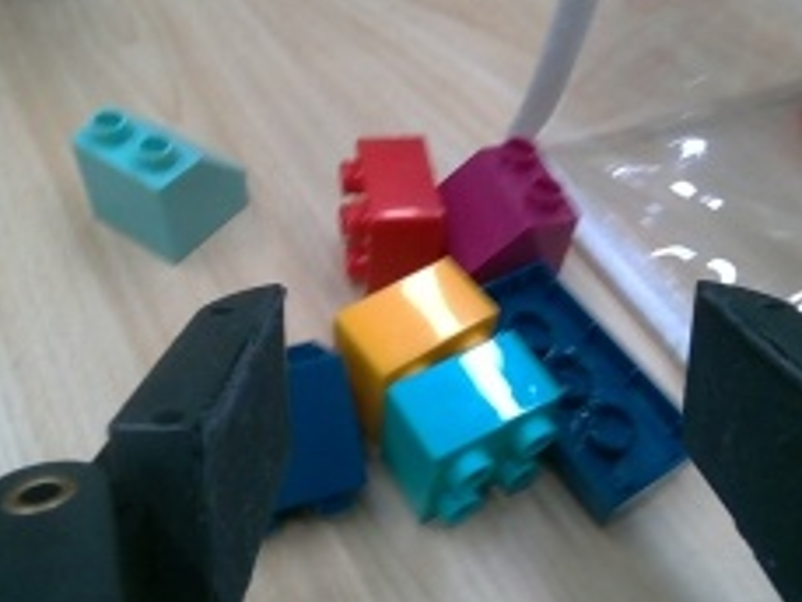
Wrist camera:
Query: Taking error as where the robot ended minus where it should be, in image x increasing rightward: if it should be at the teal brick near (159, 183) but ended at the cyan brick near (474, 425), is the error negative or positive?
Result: positive
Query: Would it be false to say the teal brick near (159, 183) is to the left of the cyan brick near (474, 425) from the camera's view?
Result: no
